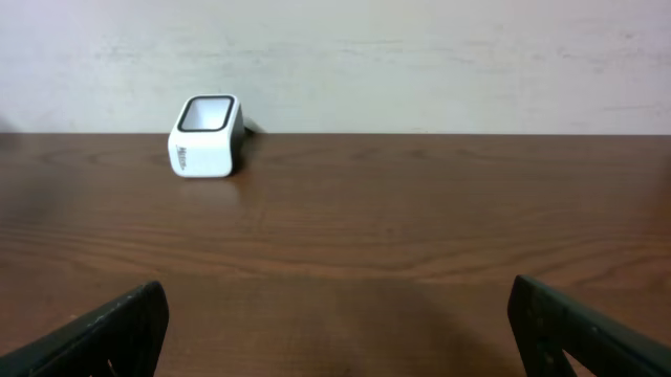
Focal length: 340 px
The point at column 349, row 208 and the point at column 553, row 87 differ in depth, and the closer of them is the point at column 349, row 208.
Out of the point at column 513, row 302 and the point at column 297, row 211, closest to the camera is the point at column 513, row 302.
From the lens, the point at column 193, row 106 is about 50.9cm away.
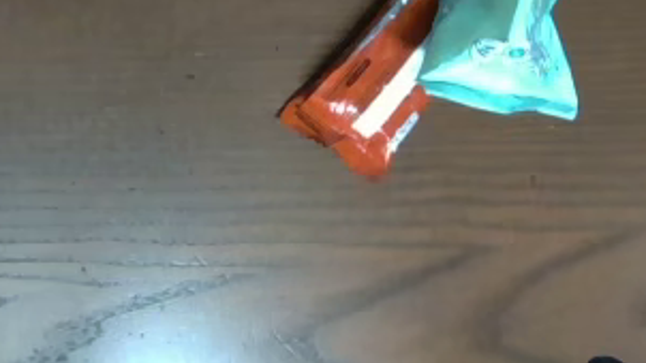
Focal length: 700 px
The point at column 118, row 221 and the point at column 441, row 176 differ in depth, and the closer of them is the point at column 118, row 221.
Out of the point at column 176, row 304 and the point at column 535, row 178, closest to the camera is the point at column 176, row 304.
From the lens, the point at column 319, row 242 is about 32.1cm away.
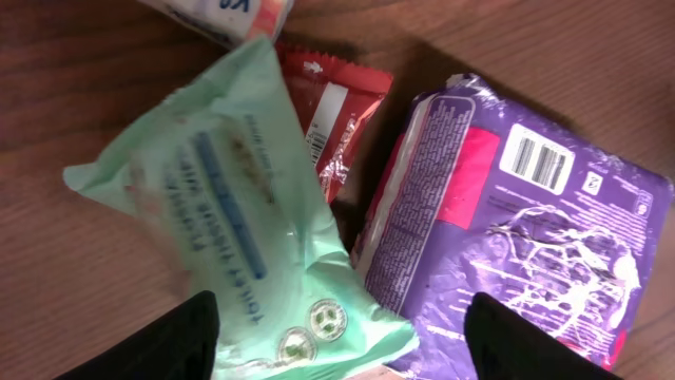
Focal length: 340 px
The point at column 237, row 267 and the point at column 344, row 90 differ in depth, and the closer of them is the point at column 237, row 267.
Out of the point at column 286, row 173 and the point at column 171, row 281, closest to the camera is the point at column 286, row 173.
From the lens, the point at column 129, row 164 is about 9.8cm away.
